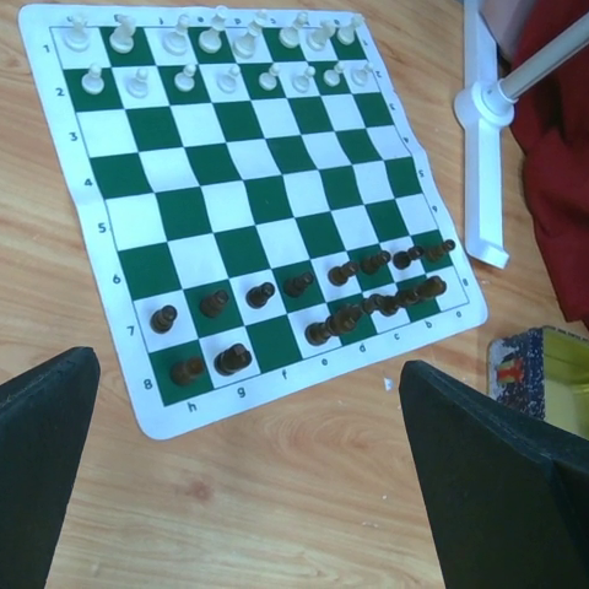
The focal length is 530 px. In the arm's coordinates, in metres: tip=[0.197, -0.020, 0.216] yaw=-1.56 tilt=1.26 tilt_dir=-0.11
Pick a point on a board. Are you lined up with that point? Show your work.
Board: at (248, 187)
Spot straight below the gripper: (122, 437)
Offset right in the image ≈ 0.077 m
Offset up in the image ≈ 0.198 m
Image right, in the arm's axes = (cos(yaw), sin(yaw)) = (cos(-1.56), sin(-1.56)) = (0.011, -1.000)
Image up, in the arm's axes = (-sin(yaw), cos(yaw)) = (1.000, 0.011)
Move = offset right · image right + offset up · image up = 0.077 · (0.011, -1.000) + 0.198 · (1.000, 0.011) = (0.199, -0.075) m
Target = tip + move = (0.197, -0.020) + (0.199, -0.075) = (0.396, -0.095) m
Length of the move = √(0.199² + (-0.075)²) = 0.213 m
Lined up (within 0.02 m)? 0.213 ≥ 0.02, so no
